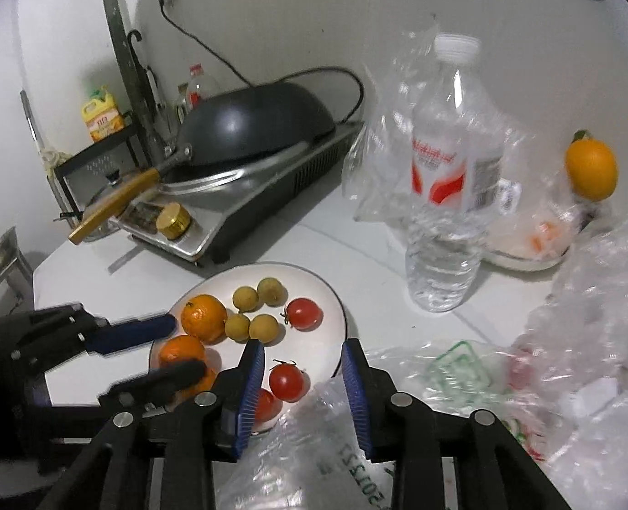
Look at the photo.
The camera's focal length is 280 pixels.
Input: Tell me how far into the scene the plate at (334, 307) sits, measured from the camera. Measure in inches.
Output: Looks like 9.1 inches.
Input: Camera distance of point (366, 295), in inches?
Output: About 10.7 inches from the camera.
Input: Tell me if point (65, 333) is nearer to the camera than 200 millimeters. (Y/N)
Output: Y
